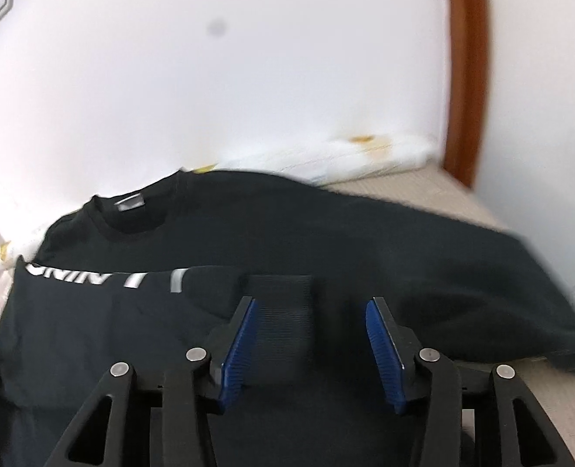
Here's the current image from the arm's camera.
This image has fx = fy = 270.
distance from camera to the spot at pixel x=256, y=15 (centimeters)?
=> Depth: 28cm.
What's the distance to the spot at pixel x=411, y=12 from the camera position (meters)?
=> Its depth is about 0.28m.
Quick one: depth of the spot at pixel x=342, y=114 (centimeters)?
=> I'd say 38cm.
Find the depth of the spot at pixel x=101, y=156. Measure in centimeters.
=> Close to 34cm.
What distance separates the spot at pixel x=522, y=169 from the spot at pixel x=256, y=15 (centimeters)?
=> Close to 47cm.
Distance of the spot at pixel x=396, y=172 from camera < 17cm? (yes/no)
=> No.
